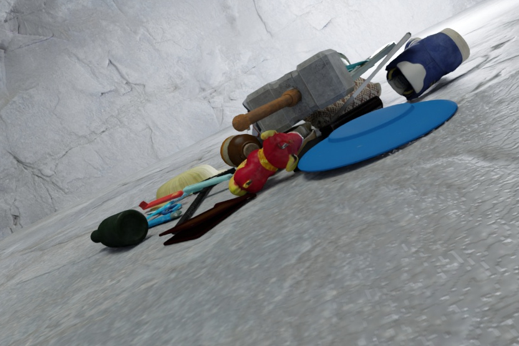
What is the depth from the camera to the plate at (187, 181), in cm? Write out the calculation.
Edges: (155, 196), (220, 170)
Physical span across the view ≈ 15.1 cm
Span in pixels = sqrt((220 - 155)^2 + (196 - 170)^2) = 70 px
Focal length ≈ 570 px
Distance from the camera = focal length * physical span / span in pixels = 570 * 15.1 / 70 = 123.0 cm
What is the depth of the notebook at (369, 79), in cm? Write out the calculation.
Edges: (410, 32), (330, 122)
Physical span across the view ≈ 21.1 cm
Span in pixels = sqrt((410 - 330)^2 + (122 - 32)^2) = 120 px
Distance from the camera = focal length * physical span / span in pixels = 570 * 21.1 / 120 = 100.2 cm
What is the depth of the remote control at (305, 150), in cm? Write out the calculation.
Edges: (321, 134), (293, 170)
Physical span across the view ≈ 7.2 cm
Span in pixels = sqrt((321 - 293)^2 + (170 - 134)^2) = 46 px
Distance from the camera = focal length * physical span / span in pixels = 570 * 7.2 / 46 = 89.2 cm
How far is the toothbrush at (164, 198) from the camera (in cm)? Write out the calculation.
Edges: (139, 206), (183, 193)
Physical span across the view ≈ 9.3 cm
Span in pixels = sqrt((183 - 139)^2 + (206 - 193)^2) = 46 px
Distance from the camera = focal length * physical span / span in pixels = 570 * 9.3 / 46 = 115.2 cm
